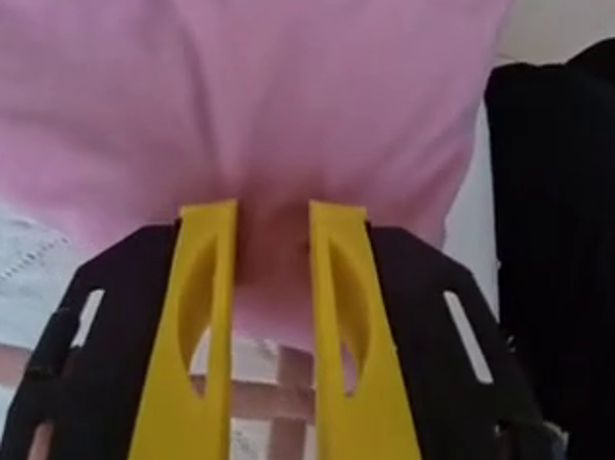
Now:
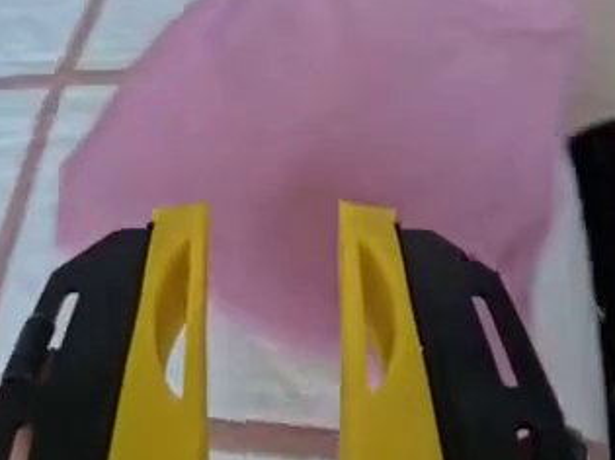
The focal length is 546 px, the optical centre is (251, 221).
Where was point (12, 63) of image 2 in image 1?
out of view
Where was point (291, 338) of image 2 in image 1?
hidden
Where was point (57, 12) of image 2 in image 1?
out of view
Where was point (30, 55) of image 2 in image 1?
out of view
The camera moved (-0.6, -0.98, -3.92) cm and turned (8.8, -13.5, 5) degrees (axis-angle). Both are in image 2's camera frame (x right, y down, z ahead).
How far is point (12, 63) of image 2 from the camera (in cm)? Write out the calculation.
Match in image 1: out of view, so can't triangulate
Depth by eye ~ 31.0 cm
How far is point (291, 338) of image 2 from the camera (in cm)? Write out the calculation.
Match in image 1: hidden, so can't triangulate
Depth by eye ~ 21.6 cm
